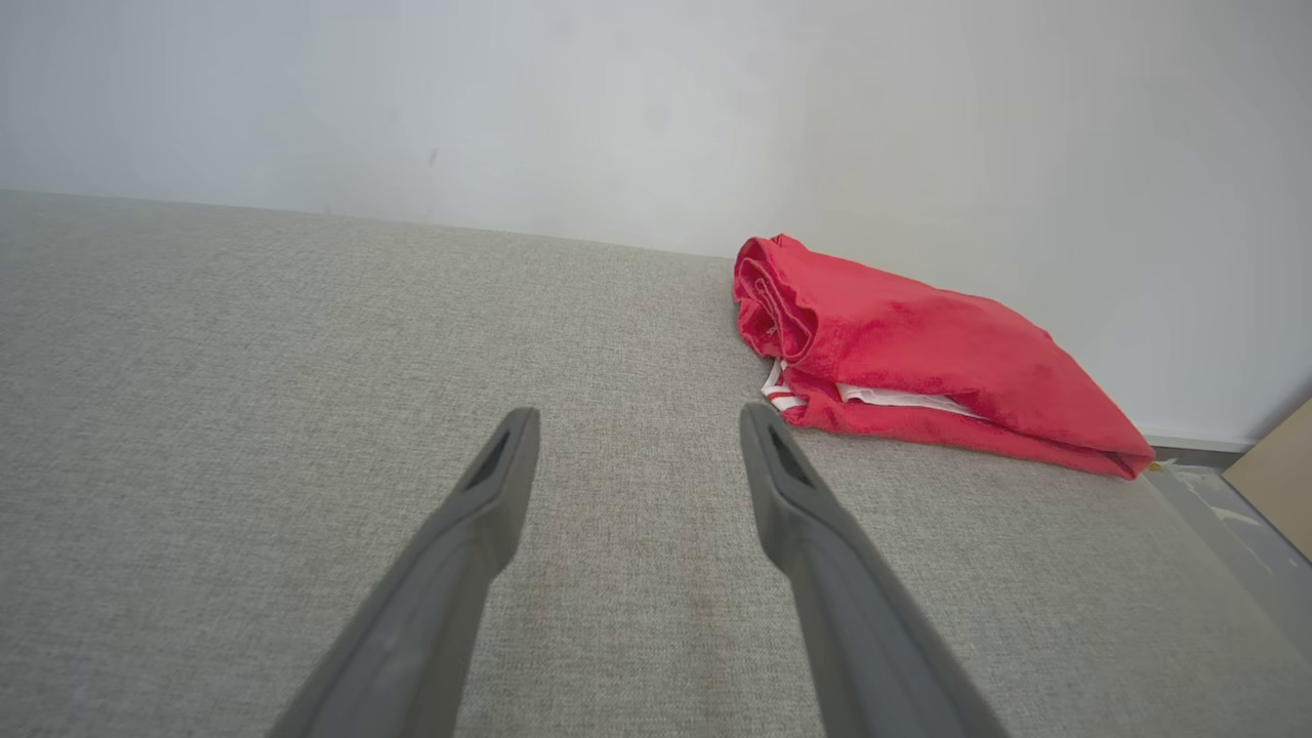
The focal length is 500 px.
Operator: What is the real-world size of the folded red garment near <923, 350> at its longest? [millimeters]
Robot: 222 mm
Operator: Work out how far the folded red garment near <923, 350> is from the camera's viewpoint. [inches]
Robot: 9.7 in
